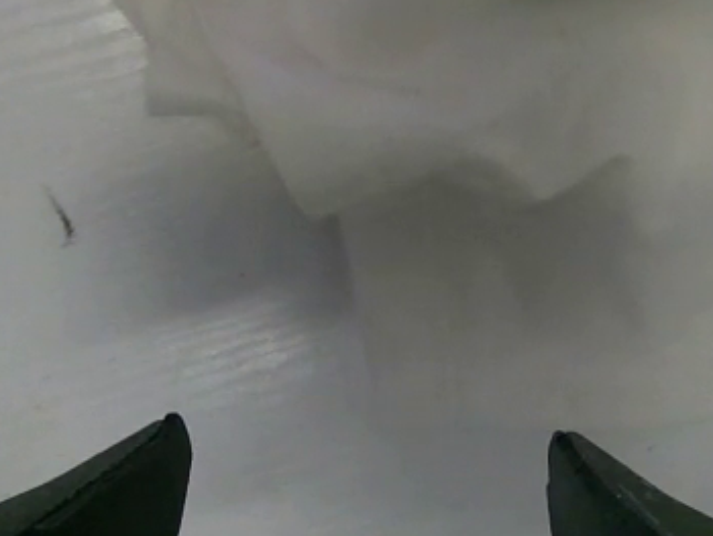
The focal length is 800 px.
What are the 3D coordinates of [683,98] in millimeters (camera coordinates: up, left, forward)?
(39, -76, 186)

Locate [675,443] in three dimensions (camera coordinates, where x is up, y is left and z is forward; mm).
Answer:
(-49, -89, 213)

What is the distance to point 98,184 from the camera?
18.7 centimetres

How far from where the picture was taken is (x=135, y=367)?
0.20 metres

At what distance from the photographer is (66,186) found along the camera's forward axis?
7.34 inches

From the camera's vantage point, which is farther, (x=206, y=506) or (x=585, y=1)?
(x=206, y=506)

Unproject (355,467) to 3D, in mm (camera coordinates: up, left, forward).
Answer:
(-54, 0, 211)

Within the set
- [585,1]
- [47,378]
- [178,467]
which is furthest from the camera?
[47,378]

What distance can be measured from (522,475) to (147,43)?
0.14 m

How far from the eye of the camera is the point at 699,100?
7.34 inches

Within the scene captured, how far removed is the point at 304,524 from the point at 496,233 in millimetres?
95

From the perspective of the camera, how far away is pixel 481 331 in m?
0.20

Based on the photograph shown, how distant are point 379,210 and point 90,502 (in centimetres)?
10.7

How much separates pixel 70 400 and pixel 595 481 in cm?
13.9

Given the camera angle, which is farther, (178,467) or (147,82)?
(147,82)

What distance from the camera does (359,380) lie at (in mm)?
203

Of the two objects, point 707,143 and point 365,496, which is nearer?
point 707,143

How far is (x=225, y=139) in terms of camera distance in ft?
0.61

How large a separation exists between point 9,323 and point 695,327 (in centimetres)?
17.2

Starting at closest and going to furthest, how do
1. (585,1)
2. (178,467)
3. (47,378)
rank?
(178,467)
(585,1)
(47,378)

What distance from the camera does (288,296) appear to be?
19.6 cm

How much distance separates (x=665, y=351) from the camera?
0.20m

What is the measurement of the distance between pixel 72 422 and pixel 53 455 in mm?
11
